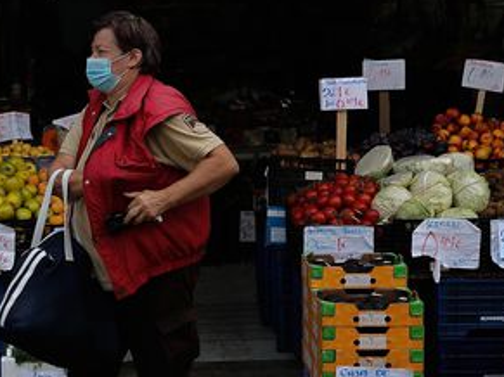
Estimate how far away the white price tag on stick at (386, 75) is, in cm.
816.4
